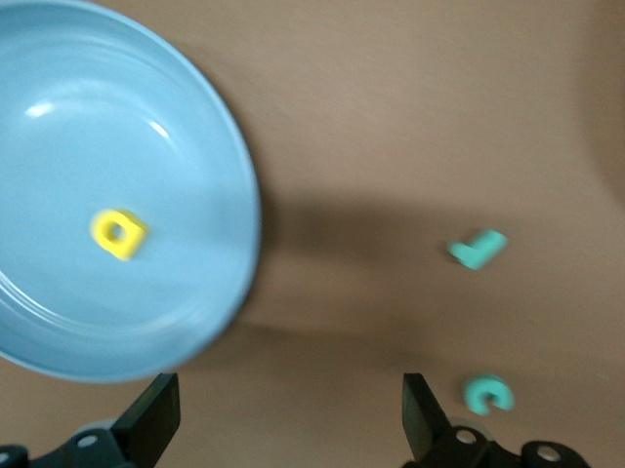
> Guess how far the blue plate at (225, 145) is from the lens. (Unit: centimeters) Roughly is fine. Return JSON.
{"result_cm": 19}
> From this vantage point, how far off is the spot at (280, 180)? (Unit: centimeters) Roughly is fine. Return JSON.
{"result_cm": 21}
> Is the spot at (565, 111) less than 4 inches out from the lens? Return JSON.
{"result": false}
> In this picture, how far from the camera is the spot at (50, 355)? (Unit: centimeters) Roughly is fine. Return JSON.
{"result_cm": 22}
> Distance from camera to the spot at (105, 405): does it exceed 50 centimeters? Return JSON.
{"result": false}
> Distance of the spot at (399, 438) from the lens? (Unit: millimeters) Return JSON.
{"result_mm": 241}
